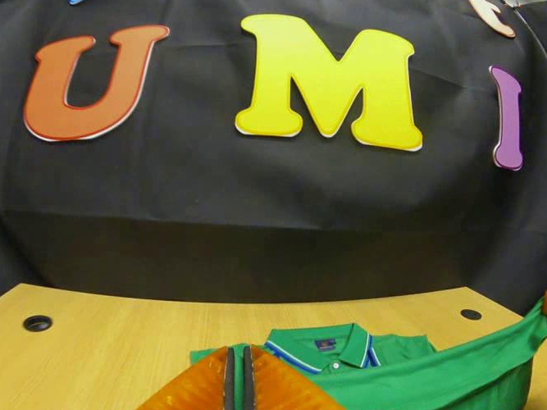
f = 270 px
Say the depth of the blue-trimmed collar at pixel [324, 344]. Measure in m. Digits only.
0.330
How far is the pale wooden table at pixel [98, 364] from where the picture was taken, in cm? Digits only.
21.8
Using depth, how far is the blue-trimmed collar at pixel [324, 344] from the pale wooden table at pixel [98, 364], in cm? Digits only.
31.7
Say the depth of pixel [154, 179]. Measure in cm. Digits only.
39.5
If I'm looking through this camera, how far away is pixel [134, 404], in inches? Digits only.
6.8
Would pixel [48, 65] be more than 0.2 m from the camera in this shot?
Yes
